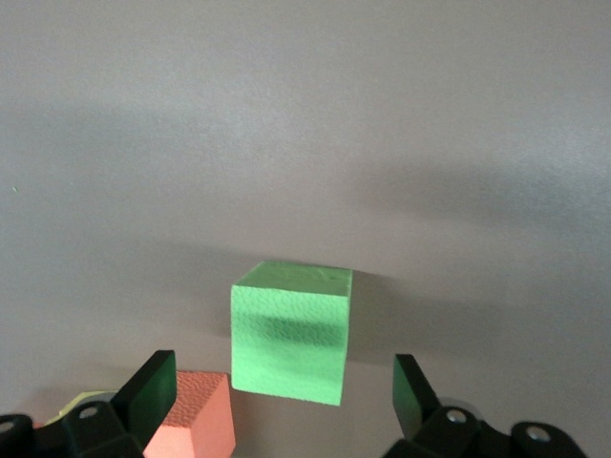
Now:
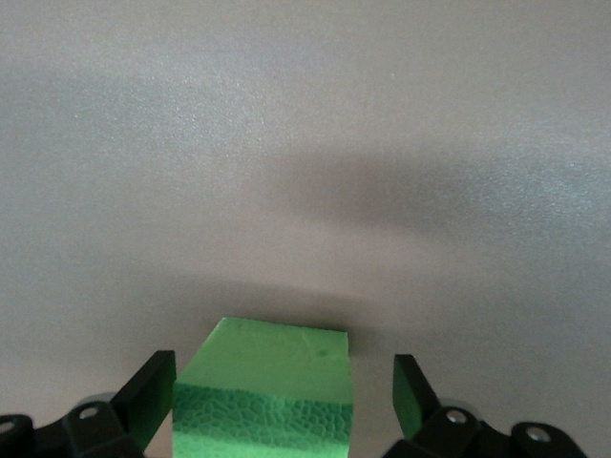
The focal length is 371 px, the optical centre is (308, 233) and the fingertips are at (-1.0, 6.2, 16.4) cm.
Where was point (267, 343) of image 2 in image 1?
[293, 272]
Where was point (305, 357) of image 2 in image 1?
[320, 279]
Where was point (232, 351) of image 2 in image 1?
[268, 275]
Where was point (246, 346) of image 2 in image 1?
[278, 273]
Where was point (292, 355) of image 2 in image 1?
[310, 278]
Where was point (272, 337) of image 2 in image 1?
[297, 270]
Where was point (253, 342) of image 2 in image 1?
[283, 271]
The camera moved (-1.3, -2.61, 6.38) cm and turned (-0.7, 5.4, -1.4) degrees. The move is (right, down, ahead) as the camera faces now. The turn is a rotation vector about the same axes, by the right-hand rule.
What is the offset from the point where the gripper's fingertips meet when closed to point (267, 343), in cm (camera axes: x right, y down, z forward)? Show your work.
In image 1: (293, 272)
Lens distortion: small
Corrected for the turn = (293, 272) rotated by (0.7, -5.4, 1.4) degrees = (257, 267)
Parallax in y = 267 - 343 = -76 px
Pixels from centre = 267 - 233 = 34 px
Depth = (focal length · move down - pixels from centre · move ahead) / parallax = (371 · (-2.61) - 34 · 6.38) / (-76) = (-968.31 - 216.92) / (-76) = -1185.23 / (-76) = 15.6 cm
Right of the camera = (x - centre x) · depth / focal length = (267 - 308) · 15.6 / 371 = -1.7 cm
Down from the camera = (y - centre y) · depth / focal length = (343 - 233) · 15.6 / 371 = 4.6 cm
Offset = (right, down, depth) - fingertips = (-1.7, 4.6, 15.6) - (-1.0, 6.2, 16.4) = (-0.7, -1.6, -0.8) cm
Is that point where the fingertips would close? maybe
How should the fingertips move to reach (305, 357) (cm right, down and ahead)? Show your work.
In image 1: (320, 279)
Lens distortion: small
Corrected for the turn = (320, 279) rotated by (0.7, -5.4, 1.4) degrees = (284, 274)
Parallax in y = 274 - 357 = -83 px
Pixels from centre = 274 - 233 = 41 px
Depth = (focal length · move down - pixels from centre · move ahead) / parallax = (371 · (-2.61) - 41 · 6.38) / (-83) = (-968.31 - 261.58) / (-83) = -1229.89 / (-83) = 14.8 cm
Right of the camera = (x - centre x) · depth / focal length = (305 - 308) · 14.8 / 371 = -0.1 cm
Down from the camera = (y - centre y) · depth / focal length = (357 - 233) · 14.8 / 371 = 4.9 cm
Offset = (right, down, depth) - fingertips = (-0.1, 4.9, 14.8) - (-1.0, 6.2, 16.4) = (0.9, -1.3, -1.6) cm
Is that point where the fingertips would close? maybe
